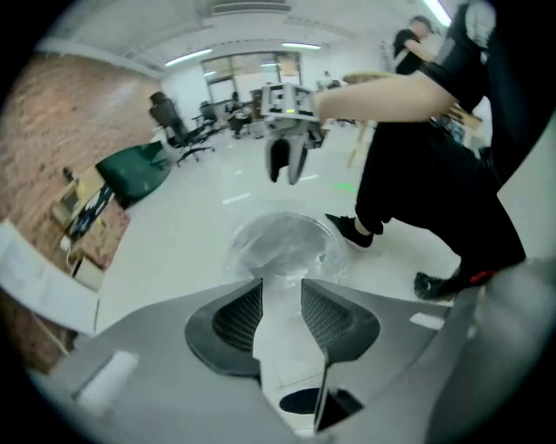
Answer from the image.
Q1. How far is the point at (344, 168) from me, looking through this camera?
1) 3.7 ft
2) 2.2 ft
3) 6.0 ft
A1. 1

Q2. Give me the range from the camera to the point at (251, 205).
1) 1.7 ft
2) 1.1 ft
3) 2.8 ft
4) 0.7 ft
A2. 3

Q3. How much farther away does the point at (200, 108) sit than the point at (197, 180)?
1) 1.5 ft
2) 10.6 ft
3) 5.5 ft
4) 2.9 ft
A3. 3

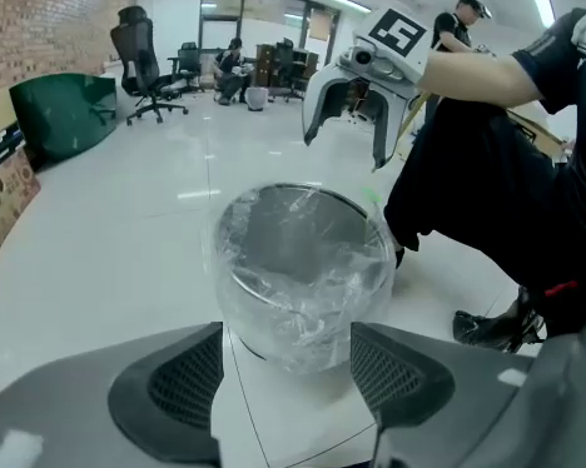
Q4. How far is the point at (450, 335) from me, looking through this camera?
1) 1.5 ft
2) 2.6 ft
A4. 1

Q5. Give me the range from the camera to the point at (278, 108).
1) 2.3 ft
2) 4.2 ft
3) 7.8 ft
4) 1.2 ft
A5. 3

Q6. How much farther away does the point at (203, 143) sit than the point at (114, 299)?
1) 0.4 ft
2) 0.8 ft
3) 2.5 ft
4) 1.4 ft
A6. 3

